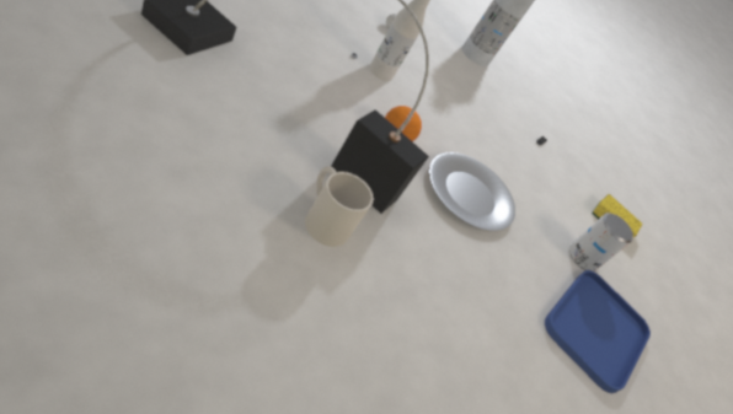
### The mug located at (332, 215) — depth in millimeters? Roughly is fine. Use a full sentence.
The mug located at (332, 215) sits 871 mm from the camera.

### depth of point (614, 222)
In millimeters, please. Roughly is fine. Use a full sentence.
In camera coordinates, point (614, 222) has a depth of 1126 mm.

### What is the distance between the camera and the can located at (600, 242) in millimeters? Roughly is fine. Use a full sentence.
From the lens, the can located at (600, 242) is about 1122 mm away.

### is the camera less than 500 mm away from the tray located at (598, 331)
Write 1 for yes and 0 for no.
0

